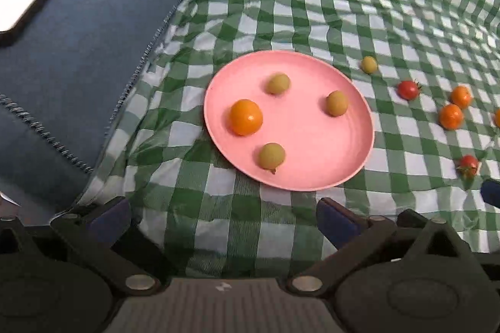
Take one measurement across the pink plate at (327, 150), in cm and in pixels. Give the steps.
True size: about 20.0 cm
Edges: (208, 86), (369, 154)
Size in the image = sqrt((369 - 208)^2 + (154 - 86)^2) = 175 px
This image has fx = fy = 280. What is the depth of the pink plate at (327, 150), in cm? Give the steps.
Depth = focal length * true size / size in the image = 280 * 20.0 / 175 = 32.0 cm
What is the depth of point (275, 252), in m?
0.24
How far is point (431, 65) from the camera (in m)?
0.42
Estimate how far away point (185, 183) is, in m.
0.27
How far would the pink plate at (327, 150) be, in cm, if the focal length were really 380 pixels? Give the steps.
Depth = focal length * true size / size in the image = 380 * 20.0 / 175 = 43.4 cm
